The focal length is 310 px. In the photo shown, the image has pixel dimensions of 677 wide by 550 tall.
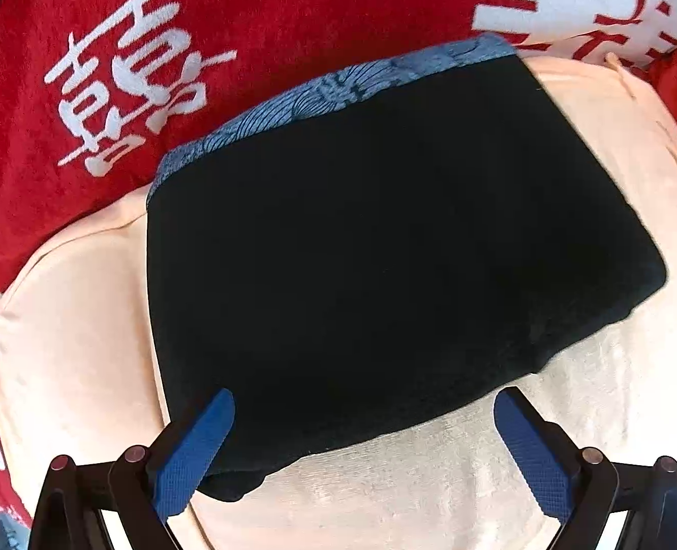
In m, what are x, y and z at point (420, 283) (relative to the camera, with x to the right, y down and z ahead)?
(0.032, 0.003, 0.120)

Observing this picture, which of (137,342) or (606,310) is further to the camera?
(137,342)

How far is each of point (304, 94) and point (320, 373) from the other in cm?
15.0

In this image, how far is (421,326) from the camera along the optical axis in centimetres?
11.6

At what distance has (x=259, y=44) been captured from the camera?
16.8cm

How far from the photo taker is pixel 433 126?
13.9 centimetres

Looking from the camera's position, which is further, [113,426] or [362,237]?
[113,426]

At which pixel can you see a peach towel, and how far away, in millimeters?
(411, 510), 155 millimeters

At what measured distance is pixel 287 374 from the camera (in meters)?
0.119

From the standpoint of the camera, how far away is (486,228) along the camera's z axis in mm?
119

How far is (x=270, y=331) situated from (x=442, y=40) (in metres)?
0.242

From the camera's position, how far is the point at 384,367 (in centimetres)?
11.4

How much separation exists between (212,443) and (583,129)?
333mm

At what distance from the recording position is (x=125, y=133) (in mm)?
189

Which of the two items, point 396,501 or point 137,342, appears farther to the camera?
point 137,342

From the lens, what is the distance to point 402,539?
151 mm

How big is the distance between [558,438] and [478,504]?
135mm

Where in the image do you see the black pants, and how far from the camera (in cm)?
[386,256], 12.7 cm

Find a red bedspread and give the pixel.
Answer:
(55, 78)

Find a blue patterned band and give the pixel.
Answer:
(340,93)

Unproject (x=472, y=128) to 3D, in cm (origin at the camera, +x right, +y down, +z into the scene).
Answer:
(6.4, -7.3, 13.2)
